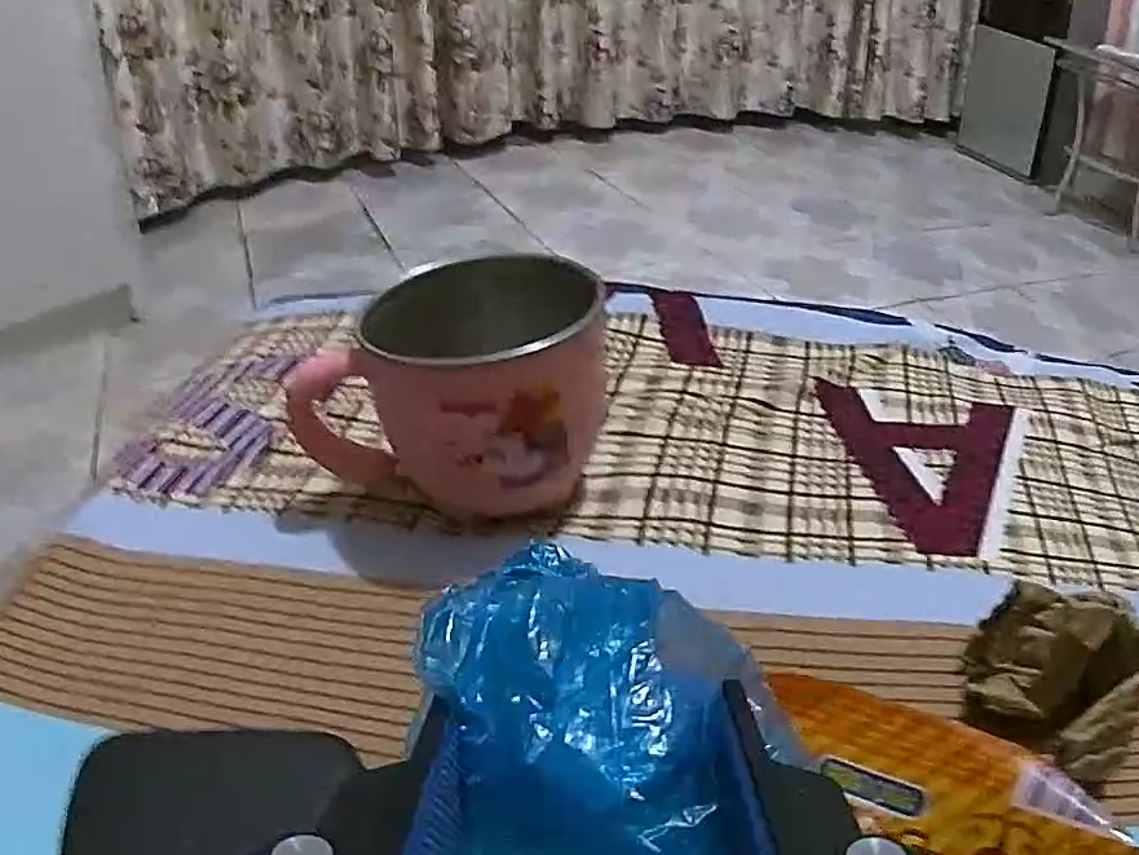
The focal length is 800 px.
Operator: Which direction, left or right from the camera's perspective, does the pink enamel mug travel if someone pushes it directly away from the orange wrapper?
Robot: left
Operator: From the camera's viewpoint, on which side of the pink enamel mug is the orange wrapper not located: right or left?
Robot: left
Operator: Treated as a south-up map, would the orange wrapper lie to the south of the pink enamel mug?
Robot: no
